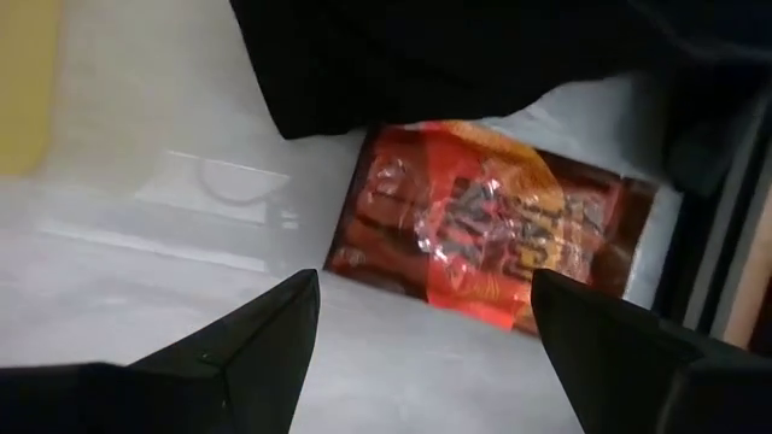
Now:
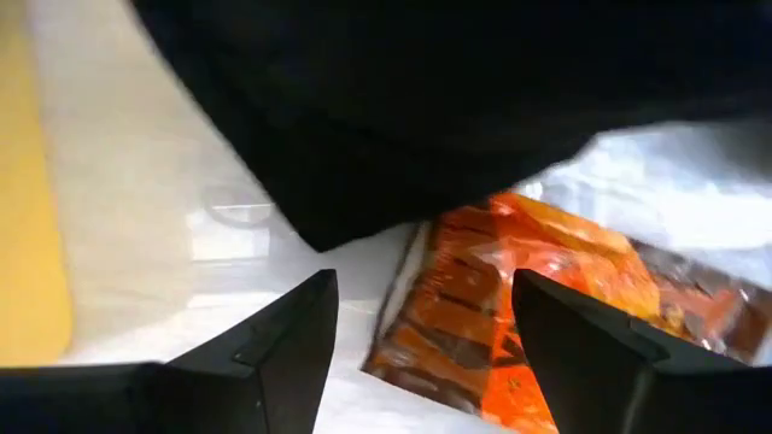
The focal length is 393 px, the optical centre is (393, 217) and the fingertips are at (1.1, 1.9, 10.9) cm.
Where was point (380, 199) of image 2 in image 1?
[355, 102]
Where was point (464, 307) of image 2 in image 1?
[403, 207]
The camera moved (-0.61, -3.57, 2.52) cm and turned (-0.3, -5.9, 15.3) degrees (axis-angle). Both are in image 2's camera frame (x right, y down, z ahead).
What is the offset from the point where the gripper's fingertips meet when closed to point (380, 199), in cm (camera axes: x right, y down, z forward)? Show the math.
In image 1: (355, 102)
Lens distortion: small
Without the rotation = (355, 102) rotated by (0.3, 5.9, -15.3) degrees = (366, 109)
Disparity in y = 109 - 199 = -90 px
Pixels from centre = 109 - 217 = -108 px
Depth = (focal length * move down - pixels from centre * move ahead) / disparity = (393 * (-3.57) - (-108) * 2.52) / (-90) = (-1403.01 - (-272.16)) / (-90) = -1130.85 / (-90) = 12.6 cm
Right of the camera = (x - centre x) * depth / focal length = (380 - 393) * 12.6 / 393 = -0.4 cm
Down from the camera = (y - centre y) * depth / focal length = (199 - 217) * 12.6 / 393 = -0.6 cm
From the fingertips = (right, down, depth) - fingertips = (-0.4, -0.6, 12.6) - (1.1, 1.9, 10.9) = (-1.5, -2.5, 1.7) cm
Would the fingertips close on that exact spot? no
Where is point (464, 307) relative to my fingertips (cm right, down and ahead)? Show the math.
In image 1: (403, 207)
Lens distortion: small
Without the rotation = (403, 207) rotated by (0.3, 5.9, -15.3) degrees = (440, 197)
Disparity in y = 197 - 307 = -110 px
Pixels from centre = 197 - 217 = -20 px
Depth = (focal length * move down - pixels from centre * move ahead) / disparity = (393 * (-3.57) - (-20) * 2.52) / (-110) = (-1403.01 - (-50.4)) / (-110) = -1352.61 / (-110) = 12.3 cm
Right of the camera = (x - centre x) * depth / focal length = (464 - 393) * 12.3 / 393 = 2.2 cm
Down from the camera = (y - centre y) * depth / focal length = (307 - 217) * 12.3 / 393 = 2.8 cm
From the fingertips = (right, down, depth) - fingertips = (2.2, 2.8, 12.3) - (1.1, 1.9, 10.9) = (1.1, 0.9, 1.4) cm
Would the fingertips close on that exact spot? maybe
